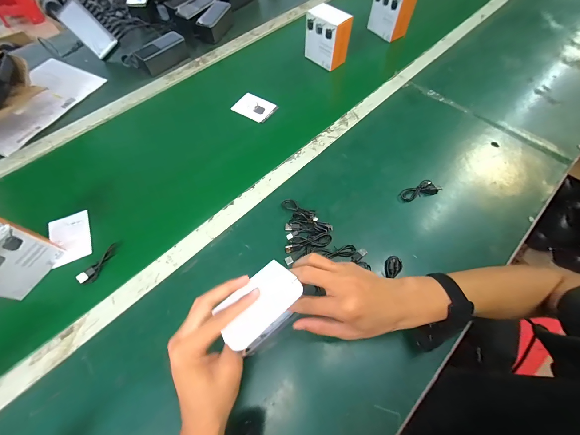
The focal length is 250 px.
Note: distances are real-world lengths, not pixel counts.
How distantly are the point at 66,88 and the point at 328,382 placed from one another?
2.975 ft

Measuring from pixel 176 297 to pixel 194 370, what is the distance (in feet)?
0.63

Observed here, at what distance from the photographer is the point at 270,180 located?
516 mm

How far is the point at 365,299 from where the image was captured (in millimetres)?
281

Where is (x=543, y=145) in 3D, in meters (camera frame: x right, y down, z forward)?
(0.516, -0.147, 0.517)

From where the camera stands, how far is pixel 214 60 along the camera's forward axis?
700 mm

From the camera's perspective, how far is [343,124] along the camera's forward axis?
0.58 meters

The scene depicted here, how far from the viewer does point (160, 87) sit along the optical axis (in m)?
0.65

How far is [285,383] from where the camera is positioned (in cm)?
36.6

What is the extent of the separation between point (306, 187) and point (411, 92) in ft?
1.25

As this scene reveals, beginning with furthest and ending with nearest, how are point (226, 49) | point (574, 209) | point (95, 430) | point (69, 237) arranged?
point (574, 209)
point (226, 49)
point (69, 237)
point (95, 430)

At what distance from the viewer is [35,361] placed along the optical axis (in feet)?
1.22

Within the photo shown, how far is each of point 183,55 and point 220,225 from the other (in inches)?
20.42

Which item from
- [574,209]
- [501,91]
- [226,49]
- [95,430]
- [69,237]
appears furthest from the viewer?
[574,209]

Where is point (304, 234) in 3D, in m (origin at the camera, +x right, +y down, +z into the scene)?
(0.026, 0.030, 0.451)

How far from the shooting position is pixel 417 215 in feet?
1.63

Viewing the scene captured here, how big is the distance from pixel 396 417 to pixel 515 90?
0.76m

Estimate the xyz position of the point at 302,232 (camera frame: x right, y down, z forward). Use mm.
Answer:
(22, 27, 454)

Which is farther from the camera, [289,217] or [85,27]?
[85,27]

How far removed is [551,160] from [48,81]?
118.9 centimetres

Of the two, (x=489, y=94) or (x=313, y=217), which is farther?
(x=489, y=94)

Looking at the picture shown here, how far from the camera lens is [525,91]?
62.0 centimetres

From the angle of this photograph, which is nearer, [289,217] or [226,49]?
[289,217]
